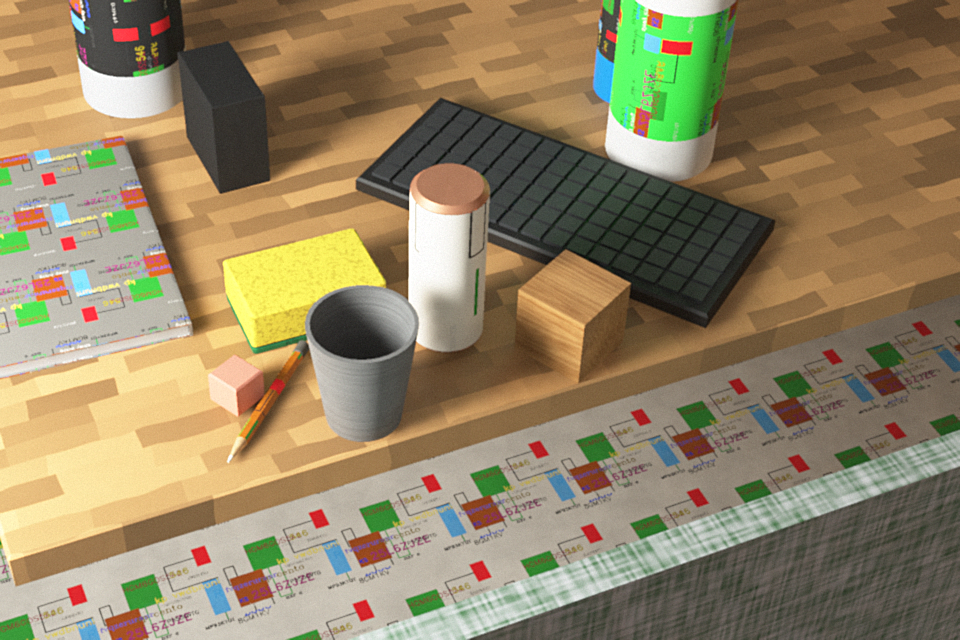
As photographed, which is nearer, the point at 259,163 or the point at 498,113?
the point at 259,163

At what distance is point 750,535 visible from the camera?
768mm

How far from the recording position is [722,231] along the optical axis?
1244mm

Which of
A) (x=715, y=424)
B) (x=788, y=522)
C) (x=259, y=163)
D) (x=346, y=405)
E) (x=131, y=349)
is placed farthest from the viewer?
(x=715, y=424)

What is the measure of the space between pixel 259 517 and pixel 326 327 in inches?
48.41

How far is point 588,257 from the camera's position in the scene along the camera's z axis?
1219 millimetres

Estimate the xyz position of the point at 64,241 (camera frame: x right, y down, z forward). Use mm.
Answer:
(-309, -58, 1215)

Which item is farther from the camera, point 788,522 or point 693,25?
point 693,25

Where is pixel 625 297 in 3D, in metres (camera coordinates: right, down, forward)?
(0.101, -0.016, 1.141)

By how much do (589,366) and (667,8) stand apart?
275 mm

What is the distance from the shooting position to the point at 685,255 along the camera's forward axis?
4.004 feet

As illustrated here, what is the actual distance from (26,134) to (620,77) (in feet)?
1.580

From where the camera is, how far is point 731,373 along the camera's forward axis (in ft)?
8.221

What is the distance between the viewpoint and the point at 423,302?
1.129 metres

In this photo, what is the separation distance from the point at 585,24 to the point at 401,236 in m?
0.340

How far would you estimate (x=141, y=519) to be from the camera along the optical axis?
104.1cm

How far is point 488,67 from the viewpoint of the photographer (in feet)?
4.658
